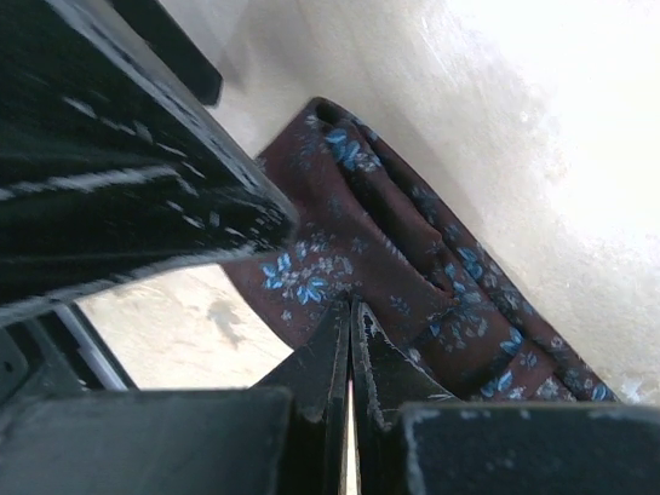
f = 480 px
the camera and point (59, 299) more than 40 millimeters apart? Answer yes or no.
Yes
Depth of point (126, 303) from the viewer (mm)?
Somewhere near 238 millimeters.
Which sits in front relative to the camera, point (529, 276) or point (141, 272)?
Point (141, 272) sits closer.
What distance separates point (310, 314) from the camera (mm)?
It's 152 millimeters away.
